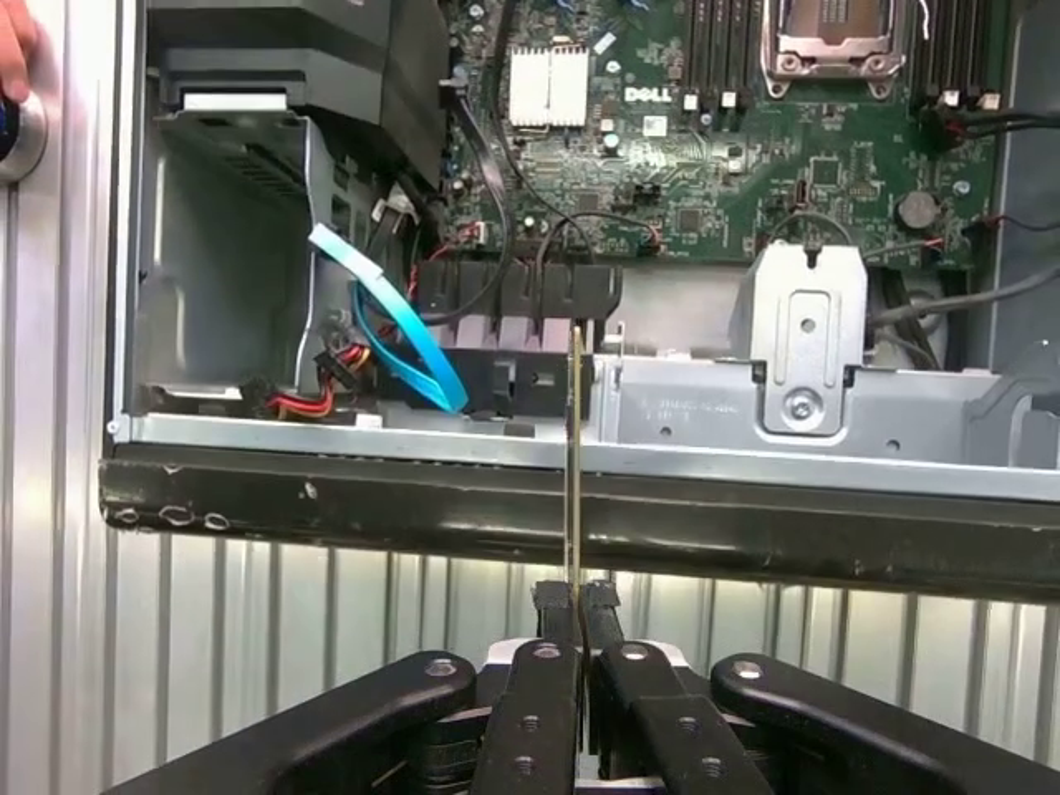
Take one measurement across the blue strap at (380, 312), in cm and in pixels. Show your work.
Physical size ≈ 9.5 cm
Edges: (317, 225), (452, 411)
Size in pixels = √((452 − 317)² + (411 − 225)²) = 230 px
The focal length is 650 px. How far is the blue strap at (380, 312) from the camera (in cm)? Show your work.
Distance from the camera = focal length × physical size / size in pixels = 650 × 9.5 / 230 = 26.8 cm
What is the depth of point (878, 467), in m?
0.225
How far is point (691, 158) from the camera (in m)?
0.373
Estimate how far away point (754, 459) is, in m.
0.230
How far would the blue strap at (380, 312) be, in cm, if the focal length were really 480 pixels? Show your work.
Distance from the camera = focal length × physical size / size in pixels = 480 × 9.5 / 230 = 19.8 cm
